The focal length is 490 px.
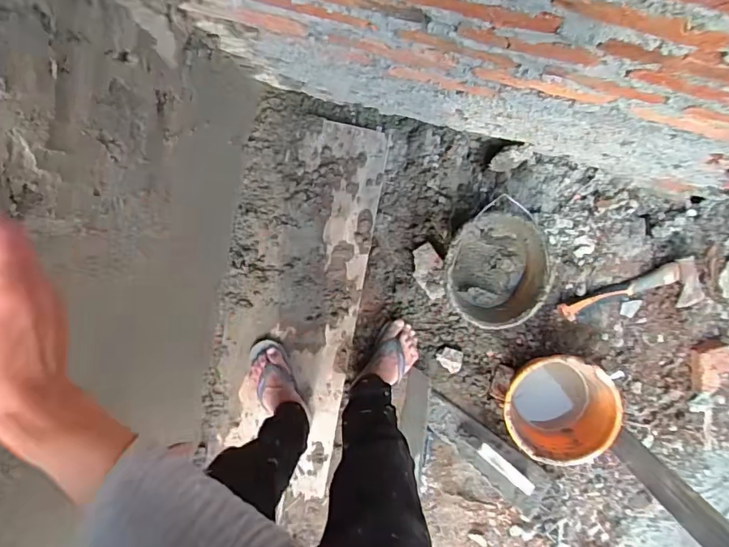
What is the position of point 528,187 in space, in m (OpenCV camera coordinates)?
(0.379, -0.197, 1.120)

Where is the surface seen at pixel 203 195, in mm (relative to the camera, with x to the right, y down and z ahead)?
(-330, -160, 1023)

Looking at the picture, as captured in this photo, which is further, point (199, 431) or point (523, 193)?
point (199, 431)

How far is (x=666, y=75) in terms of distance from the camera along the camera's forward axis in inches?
19.25

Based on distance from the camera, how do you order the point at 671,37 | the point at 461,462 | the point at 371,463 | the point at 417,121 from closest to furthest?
the point at 671,37, the point at 371,463, the point at 417,121, the point at 461,462

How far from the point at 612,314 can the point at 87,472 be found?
1137 millimetres

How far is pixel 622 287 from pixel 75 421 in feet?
3.837

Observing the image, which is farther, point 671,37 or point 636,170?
point 636,170

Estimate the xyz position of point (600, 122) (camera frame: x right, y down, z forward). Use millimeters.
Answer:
(353, -226, 722)

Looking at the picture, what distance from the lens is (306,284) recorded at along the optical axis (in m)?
1.168

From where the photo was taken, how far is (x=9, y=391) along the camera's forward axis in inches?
12.61

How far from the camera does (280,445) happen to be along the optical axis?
925 mm

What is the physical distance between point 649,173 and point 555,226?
0.729ft

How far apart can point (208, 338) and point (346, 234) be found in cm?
41.6

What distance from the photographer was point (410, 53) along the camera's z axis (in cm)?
64.2

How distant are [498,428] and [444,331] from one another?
273 mm

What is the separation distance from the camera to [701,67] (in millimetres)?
444

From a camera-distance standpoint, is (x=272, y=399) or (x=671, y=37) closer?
(x=671, y=37)

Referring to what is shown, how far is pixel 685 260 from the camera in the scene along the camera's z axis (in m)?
1.169

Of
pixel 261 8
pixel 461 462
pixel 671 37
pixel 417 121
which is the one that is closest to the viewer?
pixel 671 37

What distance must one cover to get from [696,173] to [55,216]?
105.6 cm

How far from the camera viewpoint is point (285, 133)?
1094 mm

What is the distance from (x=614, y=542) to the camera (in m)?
1.282
